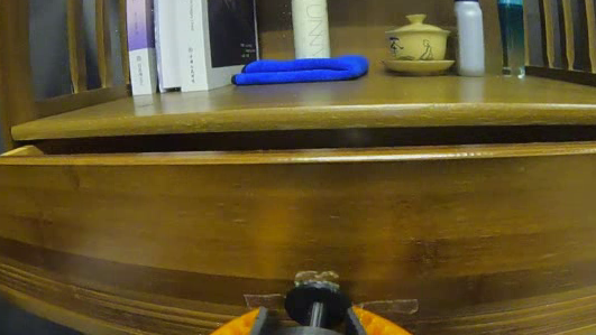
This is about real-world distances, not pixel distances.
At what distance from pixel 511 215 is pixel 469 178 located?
0.090 ft

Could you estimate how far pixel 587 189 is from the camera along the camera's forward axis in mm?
119

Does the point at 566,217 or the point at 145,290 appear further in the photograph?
the point at 145,290

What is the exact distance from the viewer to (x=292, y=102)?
0.232 meters

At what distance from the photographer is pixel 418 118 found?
7.66 inches

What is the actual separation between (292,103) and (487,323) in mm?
181

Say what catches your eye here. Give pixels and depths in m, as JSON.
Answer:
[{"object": "wide brown wooden drawer", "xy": [352, 224], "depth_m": 0.140}, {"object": "wooden countertop", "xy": [363, 106], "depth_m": 0.201}, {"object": "lidded yellow teacup", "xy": [419, 40], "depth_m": 0.393}, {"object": "folded blue cloth", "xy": [300, 68], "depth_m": 0.404}, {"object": "white pump bottle", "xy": [310, 6], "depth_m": 0.419}]

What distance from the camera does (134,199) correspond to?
155 mm

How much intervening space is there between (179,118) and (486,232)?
0.617 ft

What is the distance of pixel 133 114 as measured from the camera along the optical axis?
0.245 meters

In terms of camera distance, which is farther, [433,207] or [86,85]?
[86,85]

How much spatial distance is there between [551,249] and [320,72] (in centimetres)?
31.8

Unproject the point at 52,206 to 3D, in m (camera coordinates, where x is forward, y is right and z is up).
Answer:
(0.168, -0.135, -0.025)

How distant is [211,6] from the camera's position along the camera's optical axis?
382 millimetres

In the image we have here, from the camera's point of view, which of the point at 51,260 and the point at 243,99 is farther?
the point at 243,99

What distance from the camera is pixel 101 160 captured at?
15.6cm

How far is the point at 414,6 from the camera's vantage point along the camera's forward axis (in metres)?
0.491

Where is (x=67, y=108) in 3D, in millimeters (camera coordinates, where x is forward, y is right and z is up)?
(322, -237, 69)
